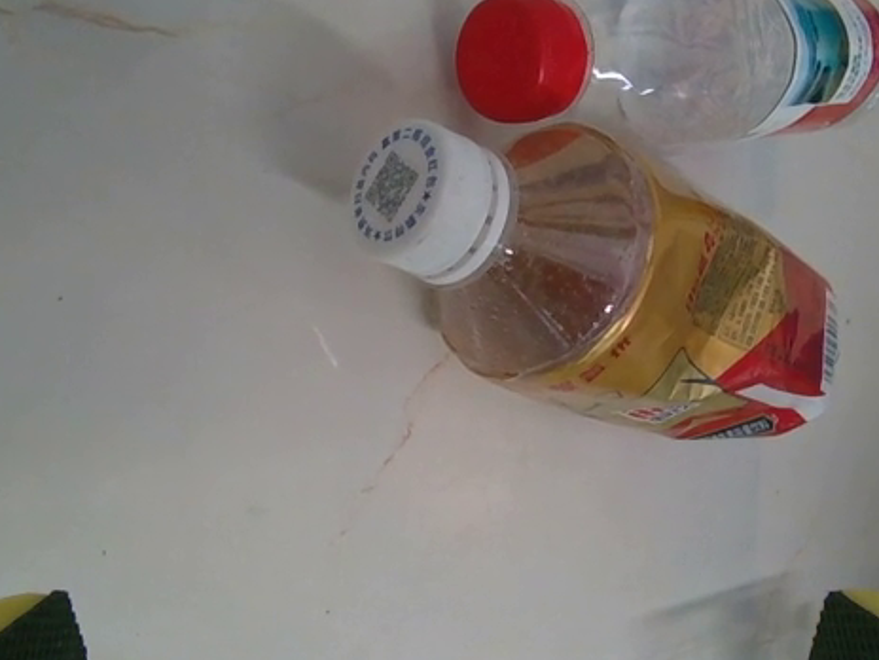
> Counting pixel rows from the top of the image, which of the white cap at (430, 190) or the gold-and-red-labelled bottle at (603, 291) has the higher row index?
the gold-and-red-labelled bottle
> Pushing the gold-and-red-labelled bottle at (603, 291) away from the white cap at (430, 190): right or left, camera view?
right
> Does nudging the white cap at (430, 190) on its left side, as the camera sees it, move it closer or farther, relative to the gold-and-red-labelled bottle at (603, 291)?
closer
